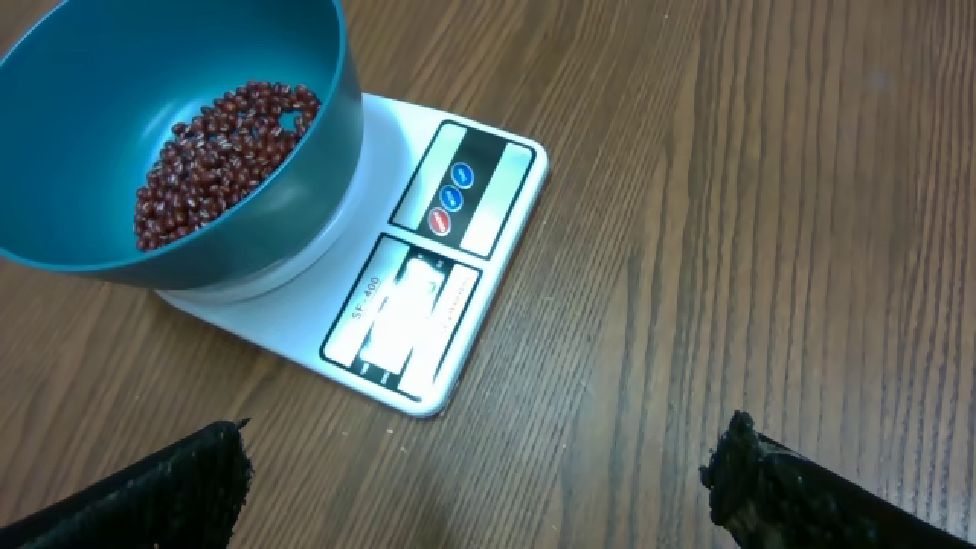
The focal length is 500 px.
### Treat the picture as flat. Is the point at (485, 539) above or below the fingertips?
Below

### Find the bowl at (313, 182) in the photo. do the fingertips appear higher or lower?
Lower

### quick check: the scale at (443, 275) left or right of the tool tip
Left

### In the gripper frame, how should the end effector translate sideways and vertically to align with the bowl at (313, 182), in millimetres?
Left 67 millimetres and up 21 millimetres

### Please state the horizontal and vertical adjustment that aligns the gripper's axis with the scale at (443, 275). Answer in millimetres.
Left 22 millimetres and down 33 millimetres

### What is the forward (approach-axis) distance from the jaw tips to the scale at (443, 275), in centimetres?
Roughly 14.5 centimetres

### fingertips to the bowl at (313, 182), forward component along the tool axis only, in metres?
Roughly 0.115 metres

